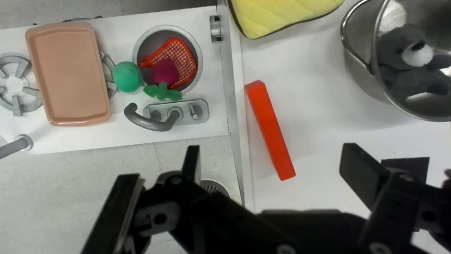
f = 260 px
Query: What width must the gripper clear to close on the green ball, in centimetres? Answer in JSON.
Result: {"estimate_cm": 6.0}
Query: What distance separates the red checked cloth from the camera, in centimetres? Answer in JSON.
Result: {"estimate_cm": 62.3}
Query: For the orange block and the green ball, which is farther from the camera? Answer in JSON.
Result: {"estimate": "green ball"}
